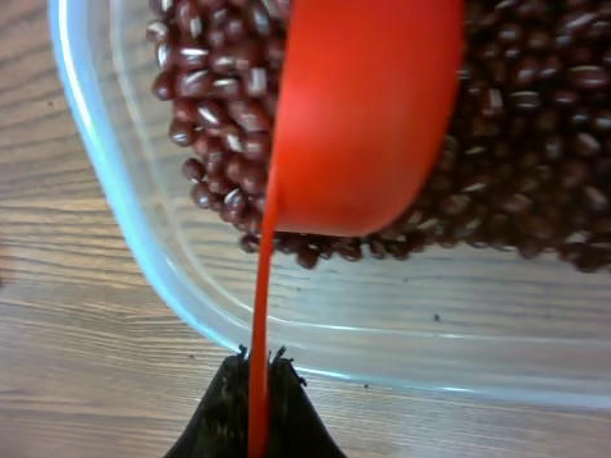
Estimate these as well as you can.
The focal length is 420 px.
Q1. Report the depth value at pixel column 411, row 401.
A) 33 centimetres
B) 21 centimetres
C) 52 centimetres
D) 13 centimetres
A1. B

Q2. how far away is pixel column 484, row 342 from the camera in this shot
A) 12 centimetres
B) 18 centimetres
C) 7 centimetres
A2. B

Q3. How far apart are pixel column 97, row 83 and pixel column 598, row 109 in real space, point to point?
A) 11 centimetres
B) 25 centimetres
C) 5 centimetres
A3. A

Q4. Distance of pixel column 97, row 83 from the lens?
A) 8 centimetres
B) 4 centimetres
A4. A

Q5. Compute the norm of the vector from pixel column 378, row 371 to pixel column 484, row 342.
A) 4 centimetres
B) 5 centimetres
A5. B

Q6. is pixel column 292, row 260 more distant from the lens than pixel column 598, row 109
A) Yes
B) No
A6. A

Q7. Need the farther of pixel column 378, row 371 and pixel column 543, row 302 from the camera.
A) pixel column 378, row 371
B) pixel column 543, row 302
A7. A

